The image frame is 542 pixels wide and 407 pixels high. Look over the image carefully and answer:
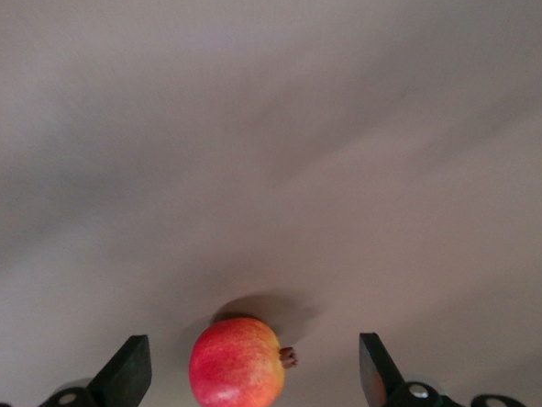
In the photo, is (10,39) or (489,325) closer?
(10,39)

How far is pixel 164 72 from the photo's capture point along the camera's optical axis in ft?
0.686

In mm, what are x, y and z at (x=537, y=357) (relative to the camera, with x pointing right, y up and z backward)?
(280, -162, -360)

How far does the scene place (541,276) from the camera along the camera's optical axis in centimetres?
30.7

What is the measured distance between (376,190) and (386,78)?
0.257ft

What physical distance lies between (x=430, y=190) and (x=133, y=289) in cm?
24.4

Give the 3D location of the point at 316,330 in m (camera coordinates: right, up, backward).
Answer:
(0.043, -0.118, -0.326)

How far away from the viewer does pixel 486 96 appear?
0.228m

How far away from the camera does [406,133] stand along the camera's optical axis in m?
0.237

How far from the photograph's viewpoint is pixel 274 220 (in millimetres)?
265

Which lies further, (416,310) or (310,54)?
(416,310)

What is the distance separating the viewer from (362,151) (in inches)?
9.51

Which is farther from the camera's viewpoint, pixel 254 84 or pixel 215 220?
pixel 215 220

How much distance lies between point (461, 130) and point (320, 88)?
0.103m

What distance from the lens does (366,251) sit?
0.284 metres

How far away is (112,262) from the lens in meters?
0.273

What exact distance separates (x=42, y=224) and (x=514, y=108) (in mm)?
335

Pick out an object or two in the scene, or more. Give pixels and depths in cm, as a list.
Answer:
- red fruit [237, 368]: 25.9 cm
